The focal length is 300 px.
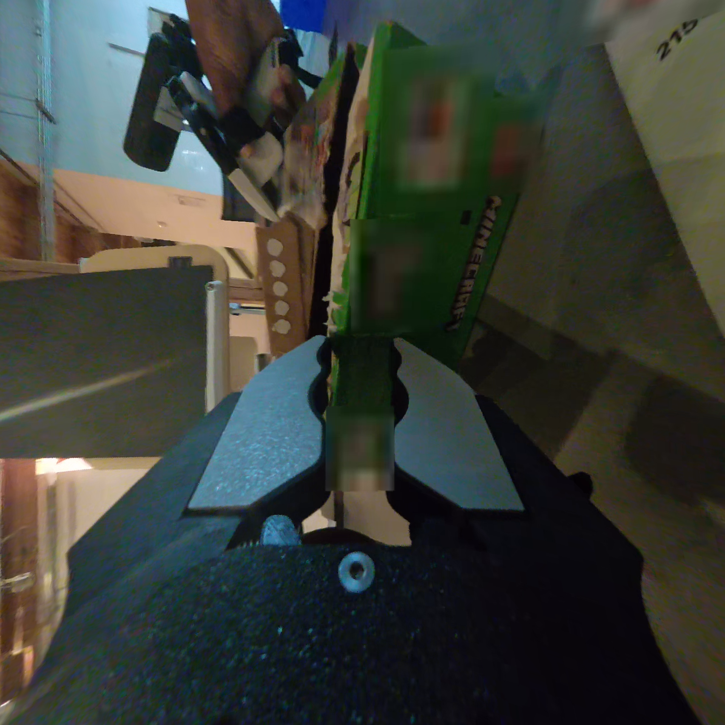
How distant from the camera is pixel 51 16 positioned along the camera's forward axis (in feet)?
11.312

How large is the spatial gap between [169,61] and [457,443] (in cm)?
40.1

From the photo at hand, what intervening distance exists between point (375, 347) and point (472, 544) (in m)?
0.083

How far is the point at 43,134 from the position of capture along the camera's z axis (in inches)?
133.20

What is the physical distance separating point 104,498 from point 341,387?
5.136 m

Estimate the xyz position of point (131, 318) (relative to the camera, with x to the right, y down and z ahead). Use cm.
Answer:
(-35.4, -6.7, 46.6)

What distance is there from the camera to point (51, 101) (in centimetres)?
344.7

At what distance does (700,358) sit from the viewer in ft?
0.295

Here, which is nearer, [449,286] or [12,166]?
[449,286]

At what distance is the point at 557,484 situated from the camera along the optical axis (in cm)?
6.8

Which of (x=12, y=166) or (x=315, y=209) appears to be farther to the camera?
(x=12, y=166)

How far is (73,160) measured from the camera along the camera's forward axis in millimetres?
3602

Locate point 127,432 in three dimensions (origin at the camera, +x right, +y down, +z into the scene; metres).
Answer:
(-0.350, 0.105, 0.454)

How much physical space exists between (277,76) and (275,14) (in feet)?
0.147

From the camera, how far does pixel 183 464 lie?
71 millimetres

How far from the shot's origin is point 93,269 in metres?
0.480

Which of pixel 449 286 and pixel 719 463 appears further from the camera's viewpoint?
pixel 449 286
